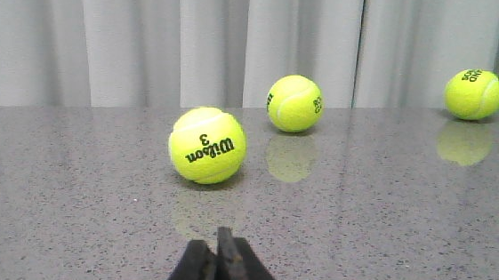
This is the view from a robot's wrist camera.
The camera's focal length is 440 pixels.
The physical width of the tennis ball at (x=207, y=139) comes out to 7.0 cm.
